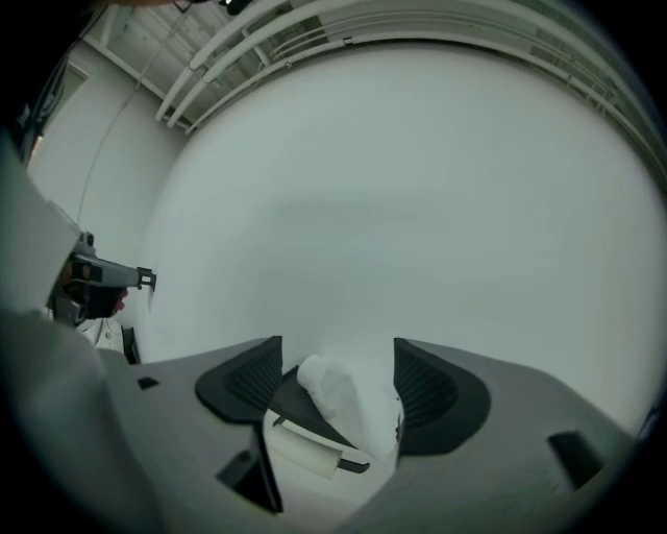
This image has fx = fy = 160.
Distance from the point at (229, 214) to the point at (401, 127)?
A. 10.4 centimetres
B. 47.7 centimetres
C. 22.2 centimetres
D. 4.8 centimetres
B
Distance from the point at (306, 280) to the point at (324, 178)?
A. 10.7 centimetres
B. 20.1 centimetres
B
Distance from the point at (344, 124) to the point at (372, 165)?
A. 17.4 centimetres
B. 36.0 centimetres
A
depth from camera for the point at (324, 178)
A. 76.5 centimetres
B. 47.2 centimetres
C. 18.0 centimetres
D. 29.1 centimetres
D
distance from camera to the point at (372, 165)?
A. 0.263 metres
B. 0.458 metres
A
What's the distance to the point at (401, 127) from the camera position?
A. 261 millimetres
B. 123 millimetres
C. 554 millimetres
A
